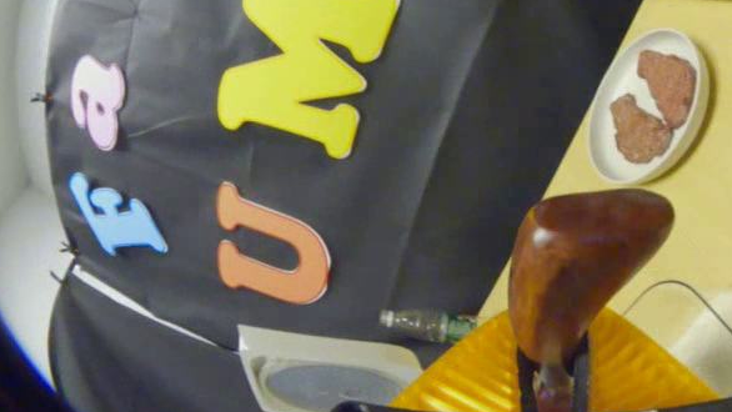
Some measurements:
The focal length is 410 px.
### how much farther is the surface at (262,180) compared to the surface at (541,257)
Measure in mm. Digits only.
775

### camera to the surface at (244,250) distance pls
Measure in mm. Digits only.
935

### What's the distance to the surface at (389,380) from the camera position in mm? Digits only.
451

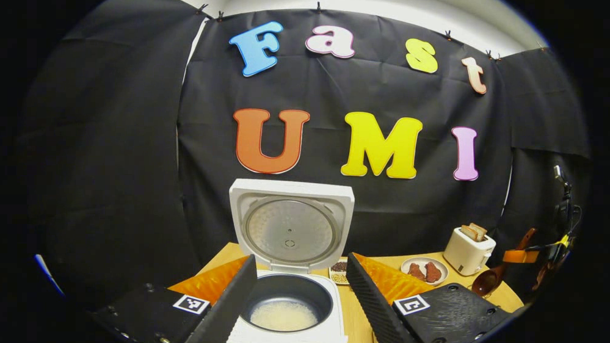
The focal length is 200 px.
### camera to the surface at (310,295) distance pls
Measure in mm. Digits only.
352

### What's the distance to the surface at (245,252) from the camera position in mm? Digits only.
381

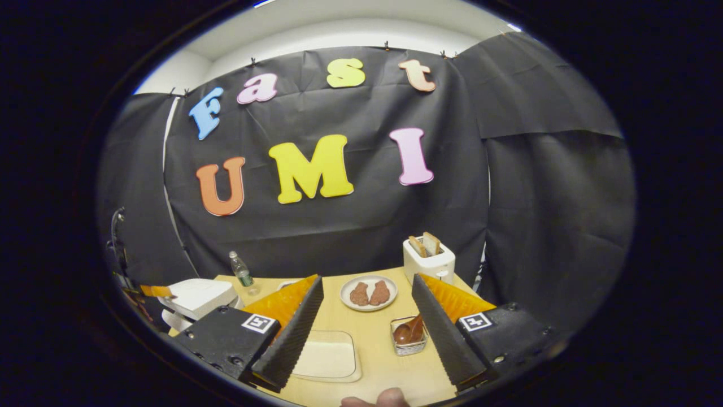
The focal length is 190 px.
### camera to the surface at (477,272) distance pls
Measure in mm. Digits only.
963

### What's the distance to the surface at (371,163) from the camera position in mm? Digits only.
808

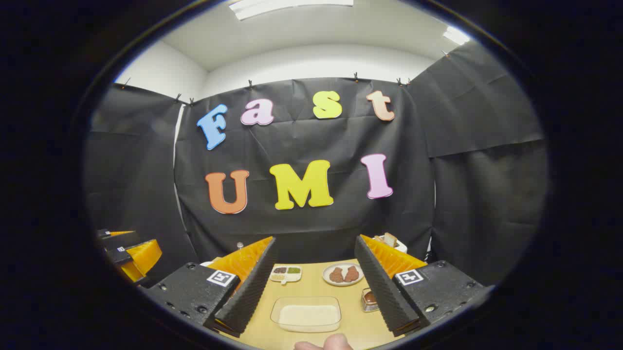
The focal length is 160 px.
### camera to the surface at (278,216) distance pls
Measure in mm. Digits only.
907

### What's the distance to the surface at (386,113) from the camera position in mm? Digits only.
991

